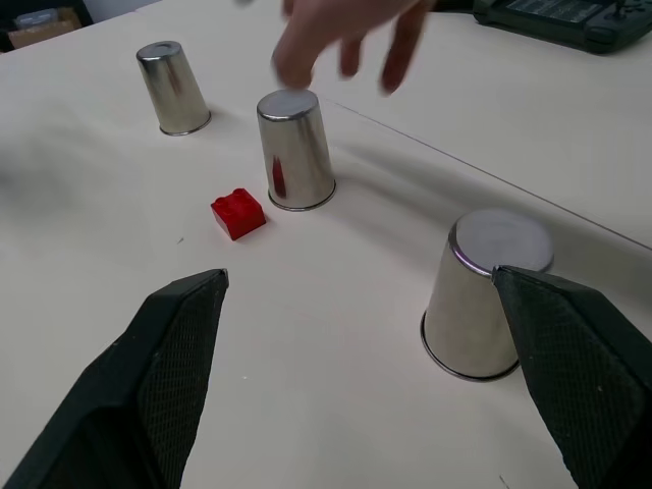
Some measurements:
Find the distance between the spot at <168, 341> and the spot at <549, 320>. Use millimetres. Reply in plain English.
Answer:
The spot at <549, 320> lies at a distance from the spot at <168, 341> of about 72 mm.
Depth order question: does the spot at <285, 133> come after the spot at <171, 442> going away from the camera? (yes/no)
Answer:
Yes
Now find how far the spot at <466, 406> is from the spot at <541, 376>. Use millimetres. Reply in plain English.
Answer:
distance from the spot at <541, 376> to the spot at <466, 406> is roughly 132 mm
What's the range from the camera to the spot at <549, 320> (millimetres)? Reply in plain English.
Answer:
The estimated depth of the spot at <549, 320> from the camera is 79 mm.
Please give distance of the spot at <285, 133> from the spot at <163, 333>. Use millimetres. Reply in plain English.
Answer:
The real-world distance between the spot at <285, 133> and the spot at <163, 333> is approximately 226 mm.
